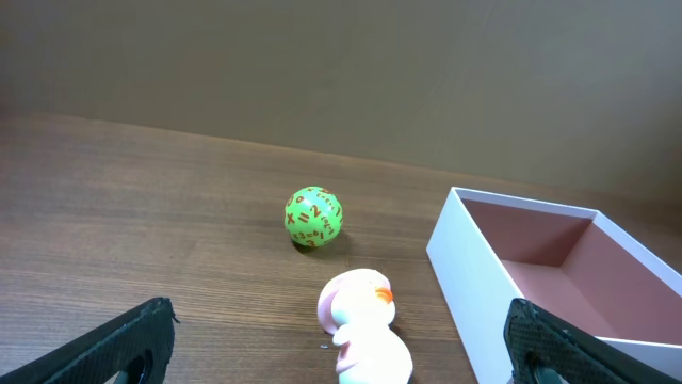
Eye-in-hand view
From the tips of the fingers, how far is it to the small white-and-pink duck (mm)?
173
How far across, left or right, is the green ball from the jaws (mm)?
28 left
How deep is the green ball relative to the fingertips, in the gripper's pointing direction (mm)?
235
